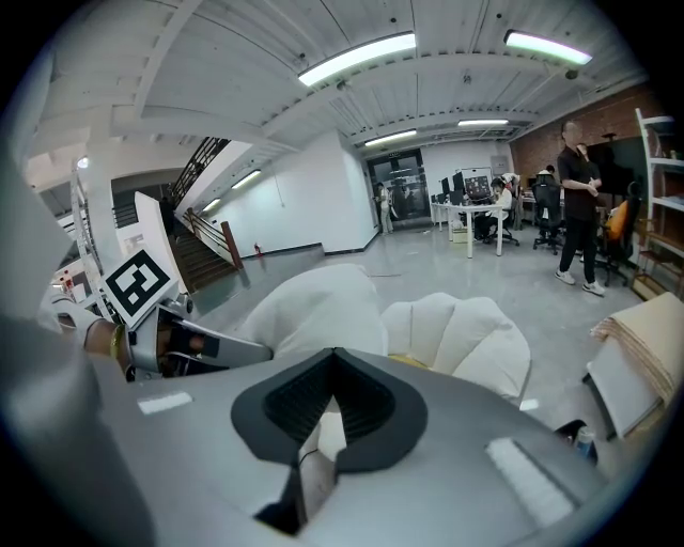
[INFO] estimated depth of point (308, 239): 4.2m
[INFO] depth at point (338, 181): 3.3m
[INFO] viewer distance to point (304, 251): 3.9m
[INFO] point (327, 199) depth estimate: 3.6m
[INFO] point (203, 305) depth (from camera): 1.9m
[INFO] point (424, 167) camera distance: 4.3m
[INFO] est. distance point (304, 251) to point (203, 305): 2.4m
